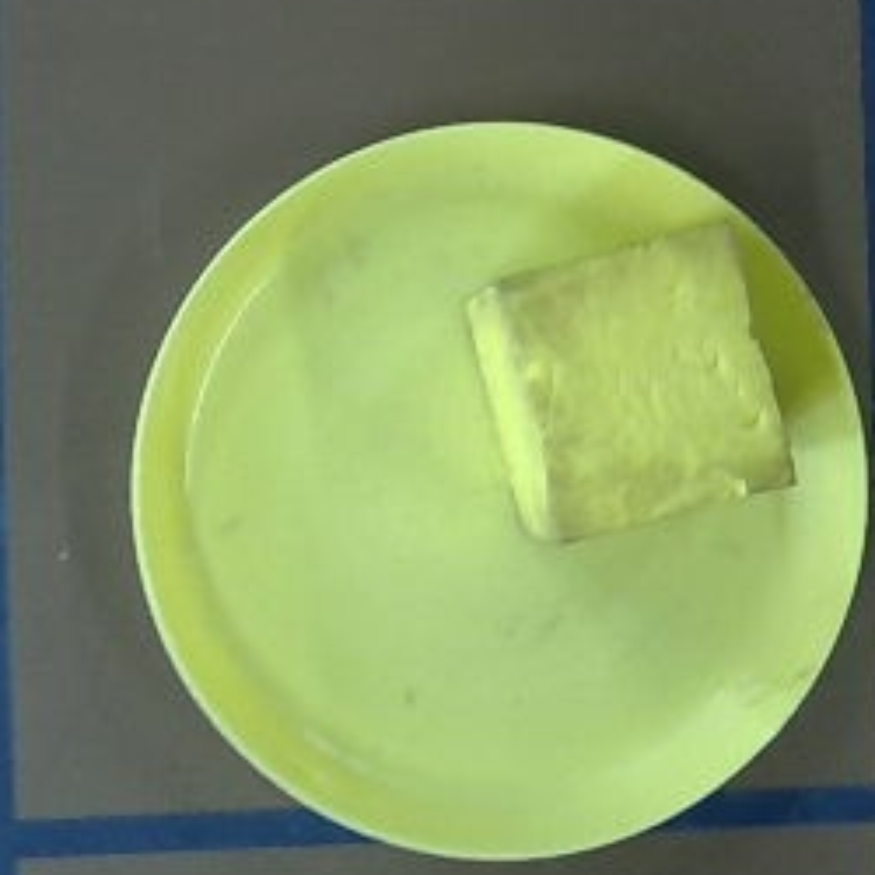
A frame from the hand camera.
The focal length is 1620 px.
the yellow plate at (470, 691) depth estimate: 16.5 in
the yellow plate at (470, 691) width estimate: 7.5 in
